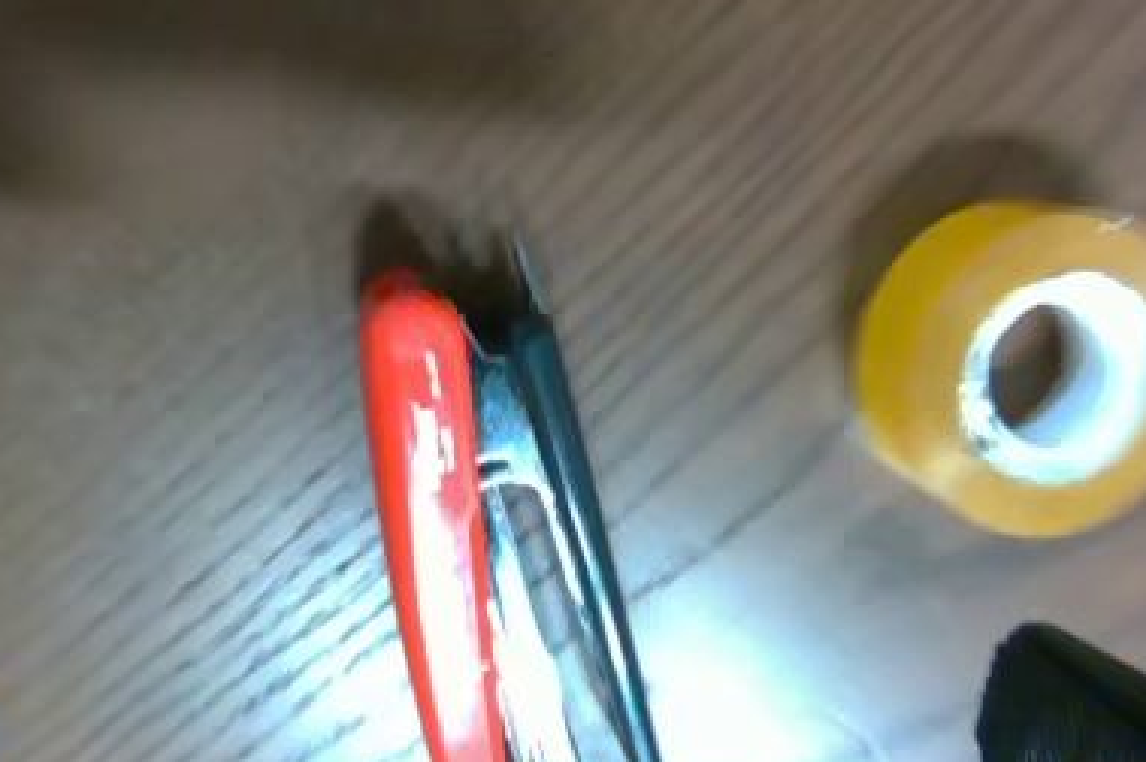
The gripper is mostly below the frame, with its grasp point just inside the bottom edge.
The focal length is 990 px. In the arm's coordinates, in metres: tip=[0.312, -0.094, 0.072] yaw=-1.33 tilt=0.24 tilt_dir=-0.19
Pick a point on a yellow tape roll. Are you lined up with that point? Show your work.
Yellow tape roll: pixel (1044, 476)
Going straight down, the gripper lands at: (409, 513)
Offset right in the picture ≈ 0.108 m
Offset up in the picture ≈ 0.002 m
Picture right, in the arm's axes = (cos(yaw), sin(yaw)) = (cos(-1.33), sin(-1.33)) = (0.238, -0.971)
Picture up, in the arm's axes = (-sin(yaw), cos(yaw)) = (0.971, 0.238)
Move = offset right × picture right + offset up × picture up = 0.108 × (0.238, -0.971) + 0.002 × (0.971, 0.238) = (0.028, -0.104) m
Goal = tip + move = (0.312, -0.094) + (0.028, -0.104) = (0.340, -0.198) m
Distance to move = √(0.028² + (-0.104)²) = 0.108 m
Lined up (within 0.02 m)? 0.108 ≥ 0.02, so no
